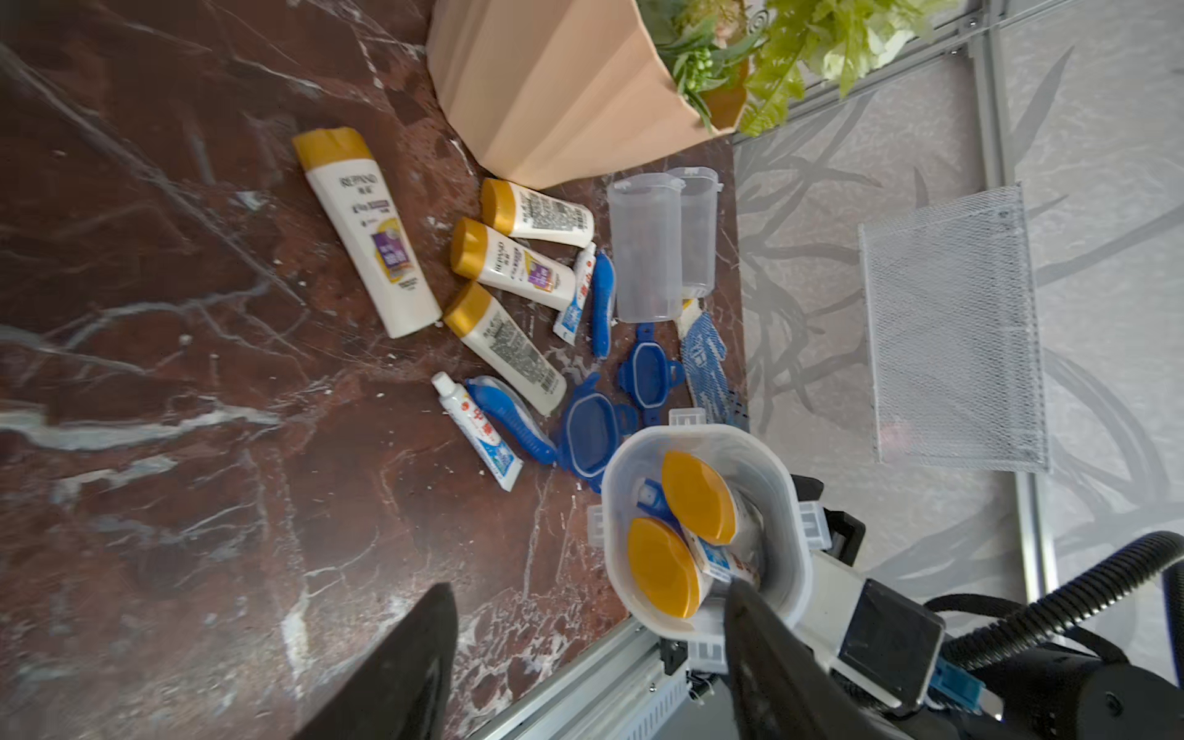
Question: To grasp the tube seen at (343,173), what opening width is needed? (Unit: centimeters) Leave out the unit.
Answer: 3.7

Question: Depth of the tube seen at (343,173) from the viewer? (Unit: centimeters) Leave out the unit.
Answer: 24.6

